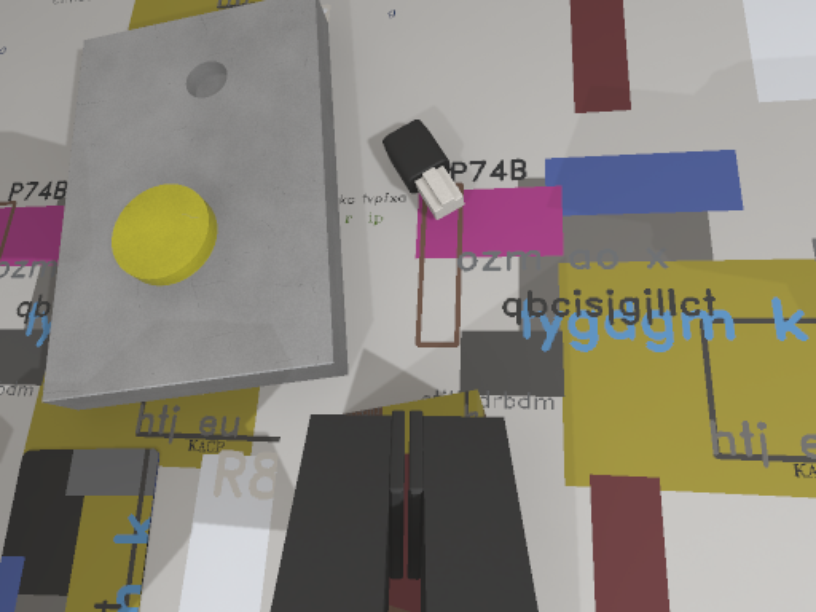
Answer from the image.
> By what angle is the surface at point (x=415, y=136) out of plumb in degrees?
88°
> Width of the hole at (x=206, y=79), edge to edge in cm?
1.7 cm
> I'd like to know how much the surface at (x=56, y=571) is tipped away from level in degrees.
0°
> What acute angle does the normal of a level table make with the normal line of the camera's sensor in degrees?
21°
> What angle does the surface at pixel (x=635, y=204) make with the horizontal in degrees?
0°
